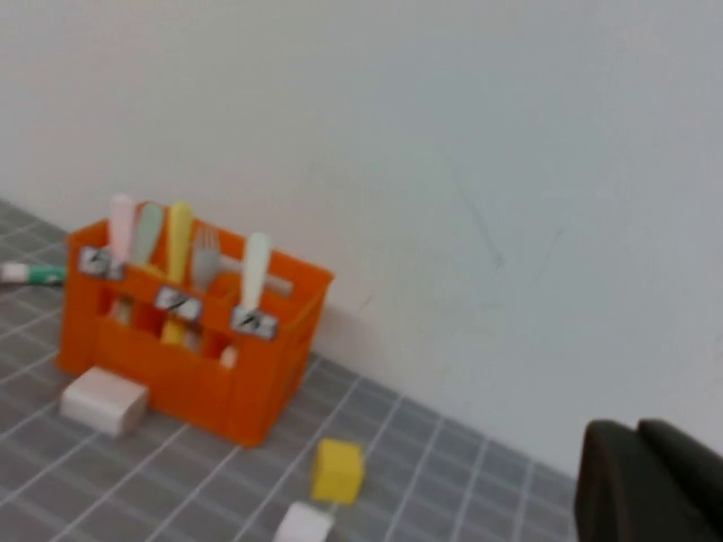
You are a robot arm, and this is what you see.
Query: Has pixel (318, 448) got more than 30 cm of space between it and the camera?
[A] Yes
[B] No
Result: A
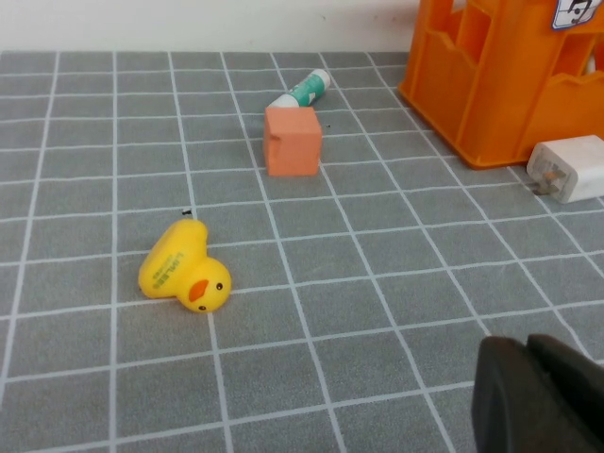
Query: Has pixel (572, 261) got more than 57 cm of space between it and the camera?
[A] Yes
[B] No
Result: B
